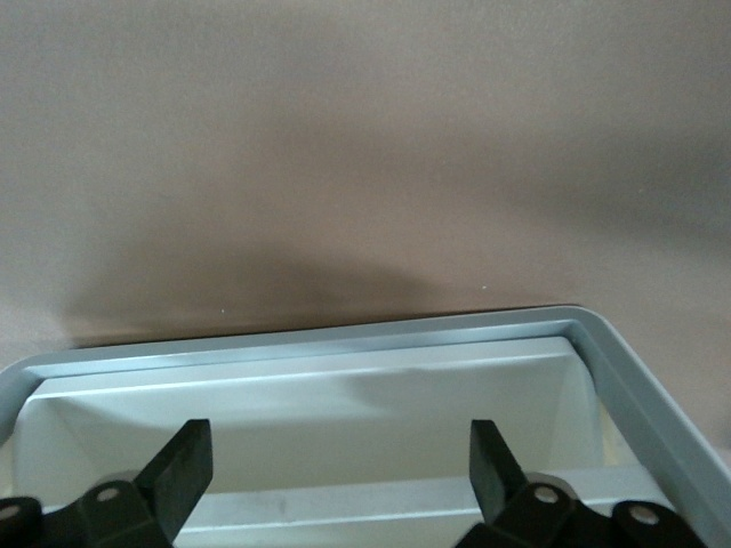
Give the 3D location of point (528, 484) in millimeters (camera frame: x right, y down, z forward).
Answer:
(41, 53, 113)

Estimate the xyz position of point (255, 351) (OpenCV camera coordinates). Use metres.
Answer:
(-0.053, 0.033, 0.205)

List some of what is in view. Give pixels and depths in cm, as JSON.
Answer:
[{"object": "drawer", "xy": [343, 340], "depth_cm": 20.1}]

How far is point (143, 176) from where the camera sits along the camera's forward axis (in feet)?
0.588

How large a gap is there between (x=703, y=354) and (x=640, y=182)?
107mm

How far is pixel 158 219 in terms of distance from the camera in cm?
18.9

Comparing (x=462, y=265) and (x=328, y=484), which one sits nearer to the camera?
(x=462, y=265)

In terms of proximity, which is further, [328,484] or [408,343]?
[328,484]

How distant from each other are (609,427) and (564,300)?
2.27 inches

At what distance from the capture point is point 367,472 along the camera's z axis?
224 millimetres

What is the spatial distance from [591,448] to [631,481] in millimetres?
37

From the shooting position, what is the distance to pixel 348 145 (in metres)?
0.170

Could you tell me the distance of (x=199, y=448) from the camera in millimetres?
140

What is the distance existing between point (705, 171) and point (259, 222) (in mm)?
179

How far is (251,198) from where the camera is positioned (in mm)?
183

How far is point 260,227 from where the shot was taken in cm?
19.0

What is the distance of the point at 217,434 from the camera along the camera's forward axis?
0.696ft

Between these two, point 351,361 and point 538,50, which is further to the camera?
point 351,361
